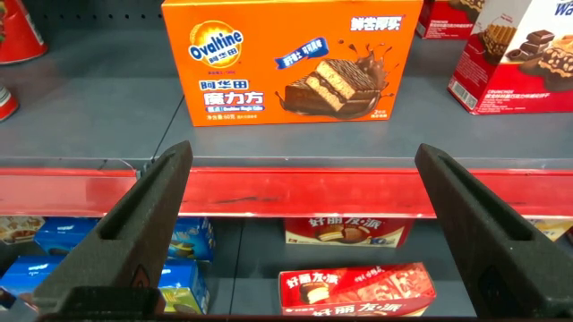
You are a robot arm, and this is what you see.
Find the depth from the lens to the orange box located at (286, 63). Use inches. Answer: 8.8 inches
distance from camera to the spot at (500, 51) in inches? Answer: 9.1 inches
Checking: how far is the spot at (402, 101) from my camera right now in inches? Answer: 11.3 inches
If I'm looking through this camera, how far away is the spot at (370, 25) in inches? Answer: 8.1 inches
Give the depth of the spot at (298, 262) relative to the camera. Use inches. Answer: 23.9 inches
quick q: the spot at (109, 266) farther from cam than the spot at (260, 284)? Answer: no
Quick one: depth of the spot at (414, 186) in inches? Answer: 9.1 inches
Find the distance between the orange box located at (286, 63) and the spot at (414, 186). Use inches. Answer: 5.5 inches
